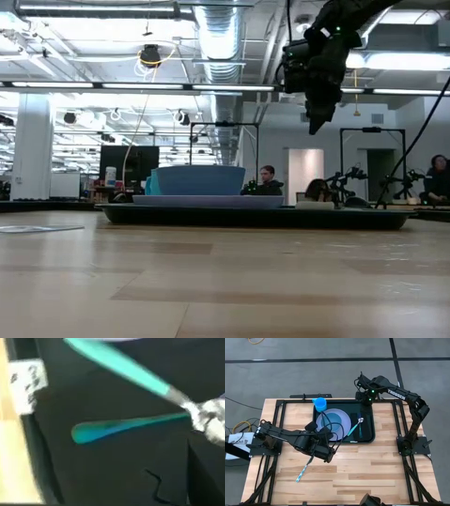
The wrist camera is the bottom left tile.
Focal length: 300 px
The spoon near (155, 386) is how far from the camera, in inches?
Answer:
10.4in.
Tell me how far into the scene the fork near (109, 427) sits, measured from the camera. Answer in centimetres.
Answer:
27.9cm.
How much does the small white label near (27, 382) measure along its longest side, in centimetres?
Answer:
5.2cm.
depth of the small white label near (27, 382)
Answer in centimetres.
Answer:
28.4cm.
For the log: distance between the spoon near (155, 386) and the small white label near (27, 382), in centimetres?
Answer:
12.3cm.
